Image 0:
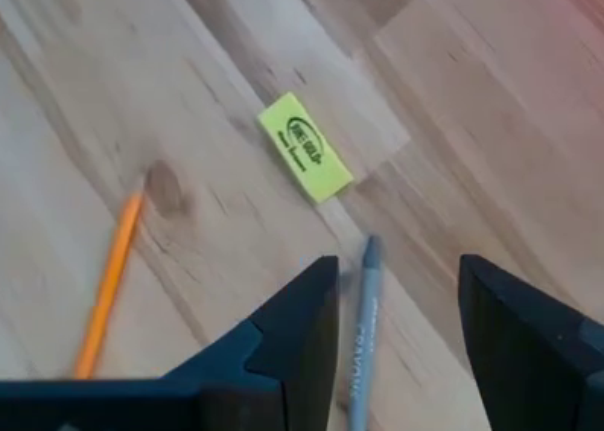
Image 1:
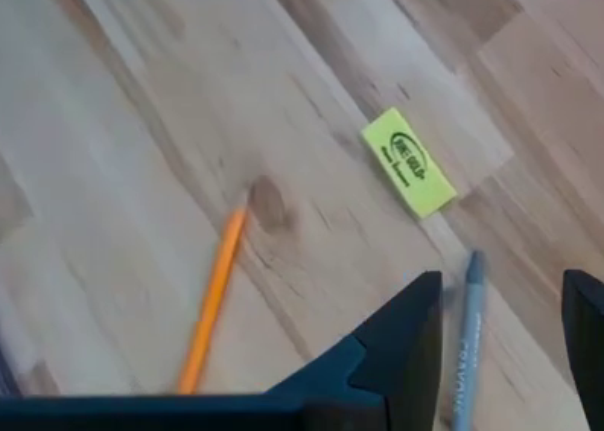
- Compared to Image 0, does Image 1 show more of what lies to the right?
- no
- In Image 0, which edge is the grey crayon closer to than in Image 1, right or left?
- left
